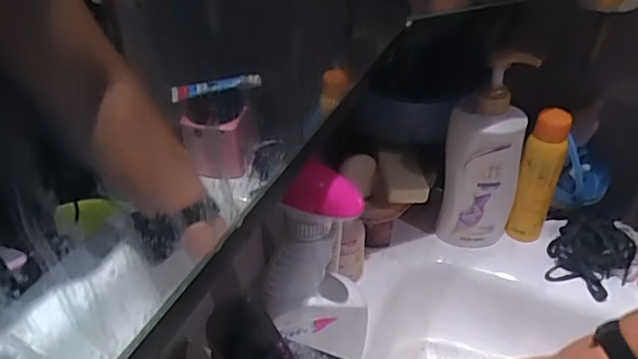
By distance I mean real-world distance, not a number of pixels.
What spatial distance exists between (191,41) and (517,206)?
58.1cm

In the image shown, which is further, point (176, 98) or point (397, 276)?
point (176, 98)

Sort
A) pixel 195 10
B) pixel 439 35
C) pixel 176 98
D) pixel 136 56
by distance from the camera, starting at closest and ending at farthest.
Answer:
pixel 439 35 → pixel 176 98 → pixel 195 10 → pixel 136 56

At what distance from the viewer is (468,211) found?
0.621 meters

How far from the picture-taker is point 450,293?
634 mm

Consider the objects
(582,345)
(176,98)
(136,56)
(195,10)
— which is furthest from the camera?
(136,56)

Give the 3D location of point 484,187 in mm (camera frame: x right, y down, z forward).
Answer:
(189, 9, 595)

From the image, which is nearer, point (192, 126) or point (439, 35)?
point (439, 35)

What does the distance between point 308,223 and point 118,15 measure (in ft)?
2.273

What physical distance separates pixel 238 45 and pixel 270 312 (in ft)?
1.896

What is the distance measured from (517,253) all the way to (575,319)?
99 millimetres

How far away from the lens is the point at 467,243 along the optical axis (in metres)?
0.655

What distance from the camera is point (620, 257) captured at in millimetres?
613

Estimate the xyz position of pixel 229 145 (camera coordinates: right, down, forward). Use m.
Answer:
(-0.128, -0.049, 0.748)

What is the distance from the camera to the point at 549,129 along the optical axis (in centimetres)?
56.6

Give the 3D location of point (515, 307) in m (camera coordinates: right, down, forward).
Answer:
(0.234, 0.152, 0.623)

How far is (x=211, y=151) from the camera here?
0.755 metres

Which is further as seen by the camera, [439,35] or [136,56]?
[136,56]

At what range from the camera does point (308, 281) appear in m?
0.410

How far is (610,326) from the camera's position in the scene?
481 millimetres

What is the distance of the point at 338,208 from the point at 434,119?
1.044 feet

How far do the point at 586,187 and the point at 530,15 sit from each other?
262 millimetres

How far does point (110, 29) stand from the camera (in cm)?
92.5
